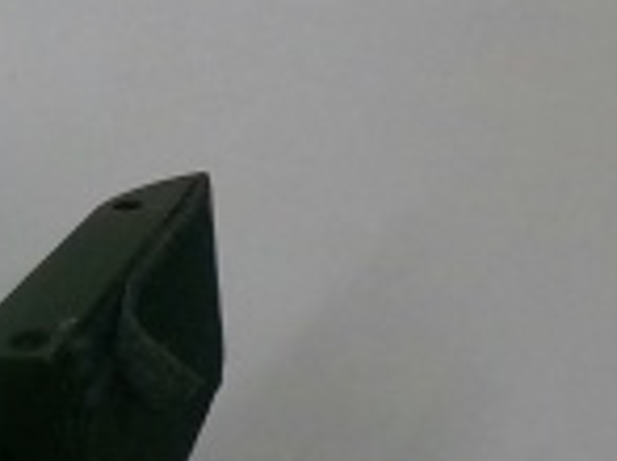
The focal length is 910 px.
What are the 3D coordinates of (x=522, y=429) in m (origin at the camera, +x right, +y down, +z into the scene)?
(0.044, 0.041, 0.182)

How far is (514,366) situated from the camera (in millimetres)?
190

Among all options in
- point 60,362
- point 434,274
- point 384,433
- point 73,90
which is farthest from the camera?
point 73,90

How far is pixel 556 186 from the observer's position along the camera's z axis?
8.63 inches

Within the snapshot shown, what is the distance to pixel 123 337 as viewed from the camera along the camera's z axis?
0.08 m

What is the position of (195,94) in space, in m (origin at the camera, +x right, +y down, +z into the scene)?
(-0.026, -0.033, 0.224)

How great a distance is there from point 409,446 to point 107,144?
3.77 inches

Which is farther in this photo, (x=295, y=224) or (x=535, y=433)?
(x=295, y=224)

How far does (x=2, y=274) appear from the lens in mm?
191

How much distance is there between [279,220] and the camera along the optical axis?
205mm

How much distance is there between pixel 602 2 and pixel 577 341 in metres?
0.12

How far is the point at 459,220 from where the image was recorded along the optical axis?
210mm

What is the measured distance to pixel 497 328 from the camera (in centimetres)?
19.5

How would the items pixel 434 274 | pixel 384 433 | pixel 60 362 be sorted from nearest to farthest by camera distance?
pixel 60 362
pixel 384 433
pixel 434 274

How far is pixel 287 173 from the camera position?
0.700 ft

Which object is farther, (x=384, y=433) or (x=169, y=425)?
(x=384, y=433)

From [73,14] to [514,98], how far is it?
4.45 inches

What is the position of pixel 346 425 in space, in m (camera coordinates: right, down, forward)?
(0.008, 0.038, 0.179)

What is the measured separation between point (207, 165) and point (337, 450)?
0.239ft

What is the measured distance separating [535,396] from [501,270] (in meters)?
0.03

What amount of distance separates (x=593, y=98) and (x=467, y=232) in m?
0.06

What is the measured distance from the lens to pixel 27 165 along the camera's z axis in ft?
0.68

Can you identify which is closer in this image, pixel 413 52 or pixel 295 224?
pixel 295 224
